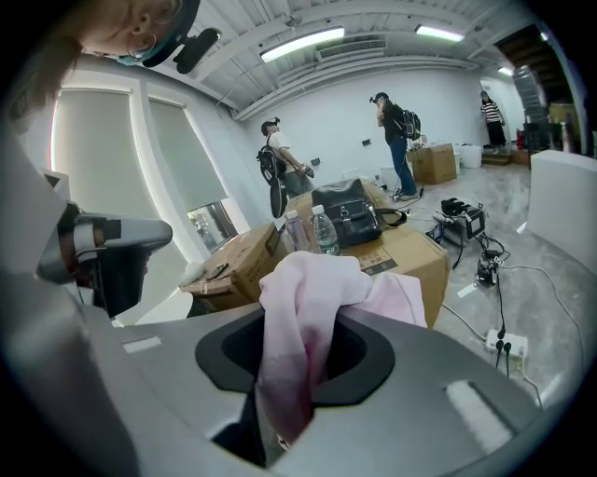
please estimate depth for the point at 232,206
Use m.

approximately 1.74 m

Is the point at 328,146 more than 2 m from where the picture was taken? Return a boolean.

true

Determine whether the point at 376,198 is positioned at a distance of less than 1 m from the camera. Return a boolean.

true

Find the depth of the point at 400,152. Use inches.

approximately 60 in

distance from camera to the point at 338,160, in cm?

approximately 260 cm

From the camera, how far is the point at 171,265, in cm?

approximately 92 cm

